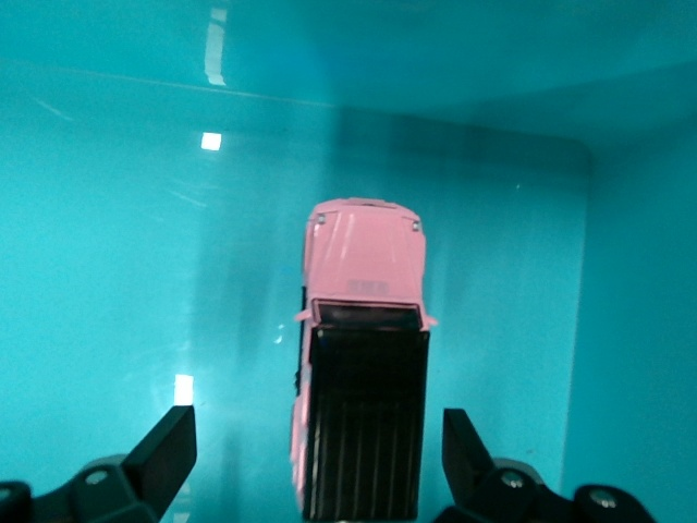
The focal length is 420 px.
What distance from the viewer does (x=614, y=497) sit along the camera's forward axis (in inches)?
3.71

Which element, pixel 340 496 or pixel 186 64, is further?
pixel 186 64

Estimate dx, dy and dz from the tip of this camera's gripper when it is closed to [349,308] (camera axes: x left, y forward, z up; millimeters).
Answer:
(-10, -6, 43)

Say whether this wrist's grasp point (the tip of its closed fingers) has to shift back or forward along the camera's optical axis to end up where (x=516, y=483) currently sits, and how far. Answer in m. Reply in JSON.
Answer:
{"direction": "back", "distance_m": 0.062}

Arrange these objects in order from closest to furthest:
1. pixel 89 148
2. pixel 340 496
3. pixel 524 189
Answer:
pixel 340 496
pixel 89 148
pixel 524 189

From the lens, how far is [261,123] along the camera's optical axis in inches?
7.92

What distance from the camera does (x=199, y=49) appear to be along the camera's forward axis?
0.539ft

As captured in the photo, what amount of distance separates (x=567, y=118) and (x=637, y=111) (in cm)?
2.8

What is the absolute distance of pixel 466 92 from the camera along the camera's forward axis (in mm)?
182

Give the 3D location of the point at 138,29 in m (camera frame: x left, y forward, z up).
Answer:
(0.078, 0.154, 0.086)

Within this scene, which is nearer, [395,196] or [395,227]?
[395,227]

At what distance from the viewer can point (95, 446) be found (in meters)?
0.194

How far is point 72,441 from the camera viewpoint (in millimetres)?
193

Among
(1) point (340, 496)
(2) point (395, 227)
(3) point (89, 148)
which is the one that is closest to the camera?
(1) point (340, 496)

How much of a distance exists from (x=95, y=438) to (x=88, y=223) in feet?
0.327

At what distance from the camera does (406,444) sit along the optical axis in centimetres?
15.2

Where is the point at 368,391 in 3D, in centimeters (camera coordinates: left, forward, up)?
(-0.6, 15.1, -4.6)

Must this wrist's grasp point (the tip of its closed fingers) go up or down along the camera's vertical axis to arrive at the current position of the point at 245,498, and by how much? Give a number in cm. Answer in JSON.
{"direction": "down", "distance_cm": 5.4}

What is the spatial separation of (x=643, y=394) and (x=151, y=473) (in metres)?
0.191

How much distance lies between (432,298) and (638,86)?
0.123 meters

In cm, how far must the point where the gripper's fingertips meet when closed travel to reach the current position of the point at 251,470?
6.7

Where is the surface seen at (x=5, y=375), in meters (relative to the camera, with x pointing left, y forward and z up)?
(0.156, 0.189, -0.051)

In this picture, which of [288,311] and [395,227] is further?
[288,311]

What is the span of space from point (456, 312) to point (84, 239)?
18.2 centimetres

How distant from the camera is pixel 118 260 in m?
0.195

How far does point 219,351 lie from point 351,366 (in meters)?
0.081

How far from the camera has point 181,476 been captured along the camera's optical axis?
13.7 cm
